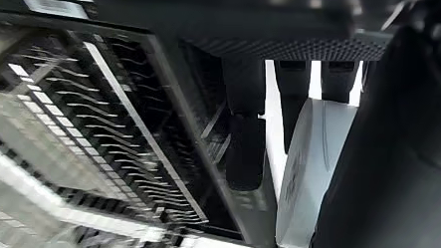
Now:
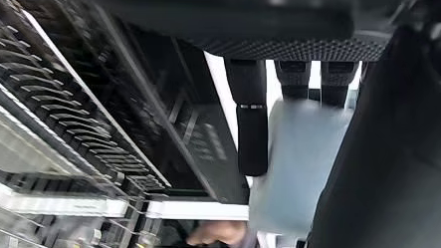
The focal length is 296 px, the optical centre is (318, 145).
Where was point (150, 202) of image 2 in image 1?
[185, 237]
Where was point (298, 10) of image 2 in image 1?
on the gripper
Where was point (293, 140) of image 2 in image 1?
out of view
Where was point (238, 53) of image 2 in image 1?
on the gripper
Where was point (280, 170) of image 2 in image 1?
out of view
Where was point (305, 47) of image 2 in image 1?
on the gripper
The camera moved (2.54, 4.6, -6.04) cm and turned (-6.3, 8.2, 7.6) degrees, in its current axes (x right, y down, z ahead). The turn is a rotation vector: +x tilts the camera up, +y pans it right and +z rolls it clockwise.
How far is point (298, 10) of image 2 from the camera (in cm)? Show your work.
In image 1: it moves with the camera, so can't triangulate
Depth by eye ≈ 4.8 cm
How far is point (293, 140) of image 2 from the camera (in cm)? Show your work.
In image 1: out of view, so can't triangulate
Depth by eye ≈ 12.7 cm
